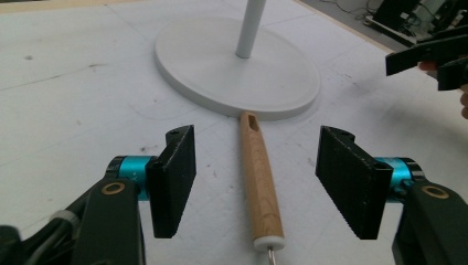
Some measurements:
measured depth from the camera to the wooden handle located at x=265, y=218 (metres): 0.152
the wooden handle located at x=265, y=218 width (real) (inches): 0.7
